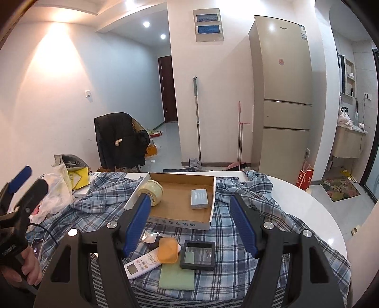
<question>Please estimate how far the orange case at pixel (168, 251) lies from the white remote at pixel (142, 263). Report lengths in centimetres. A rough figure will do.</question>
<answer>approx. 7 centimetres</answer>
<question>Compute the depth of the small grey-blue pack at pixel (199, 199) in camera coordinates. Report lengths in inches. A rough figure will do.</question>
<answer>approx. 16 inches</answer>
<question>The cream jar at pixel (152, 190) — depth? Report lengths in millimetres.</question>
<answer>approx. 388 millimetres</answer>
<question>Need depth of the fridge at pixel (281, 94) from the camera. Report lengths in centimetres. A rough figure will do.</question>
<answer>approx. 98 centimetres</answer>
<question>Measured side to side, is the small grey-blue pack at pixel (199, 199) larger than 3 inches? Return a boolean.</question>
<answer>false</answer>
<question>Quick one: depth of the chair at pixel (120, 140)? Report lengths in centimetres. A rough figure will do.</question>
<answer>approx. 148 centimetres</answer>
